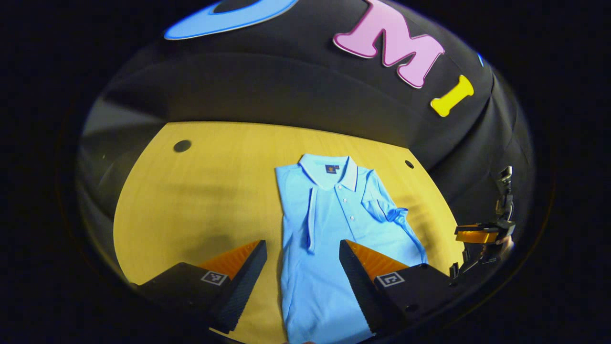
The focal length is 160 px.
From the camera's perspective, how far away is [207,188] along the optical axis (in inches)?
10.12

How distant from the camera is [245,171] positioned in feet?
1.032

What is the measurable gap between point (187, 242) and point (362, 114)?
22.14 inches

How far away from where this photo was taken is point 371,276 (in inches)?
2.74

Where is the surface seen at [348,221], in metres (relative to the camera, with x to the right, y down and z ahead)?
(0.090, 0.107, 0.289)

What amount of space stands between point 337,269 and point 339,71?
0.457 metres

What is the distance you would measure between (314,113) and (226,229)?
0.387 metres

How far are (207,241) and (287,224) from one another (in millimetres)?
146

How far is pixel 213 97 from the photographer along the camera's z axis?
0.278 metres

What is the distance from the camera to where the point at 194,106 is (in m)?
0.282

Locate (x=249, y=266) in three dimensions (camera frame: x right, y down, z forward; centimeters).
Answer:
(-4.0, 7.6, 8.7)

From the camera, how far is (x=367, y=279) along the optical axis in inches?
2.72

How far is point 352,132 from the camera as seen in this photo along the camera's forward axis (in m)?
0.503

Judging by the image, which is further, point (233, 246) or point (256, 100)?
point (256, 100)

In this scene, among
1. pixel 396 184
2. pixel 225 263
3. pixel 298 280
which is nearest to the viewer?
pixel 225 263

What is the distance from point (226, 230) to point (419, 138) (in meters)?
0.822

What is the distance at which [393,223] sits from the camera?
0.313 metres

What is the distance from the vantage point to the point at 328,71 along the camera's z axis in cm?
26.7

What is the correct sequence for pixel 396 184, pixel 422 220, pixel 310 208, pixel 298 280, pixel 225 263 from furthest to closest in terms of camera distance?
pixel 396 184 > pixel 422 220 > pixel 310 208 > pixel 298 280 > pixel 225 263

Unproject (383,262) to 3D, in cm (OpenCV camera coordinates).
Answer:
(5.9, 7.4, 8.6)

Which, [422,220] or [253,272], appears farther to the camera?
[422,220]

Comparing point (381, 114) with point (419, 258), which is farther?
point (381, 114)

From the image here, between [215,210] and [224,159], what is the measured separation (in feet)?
0.471
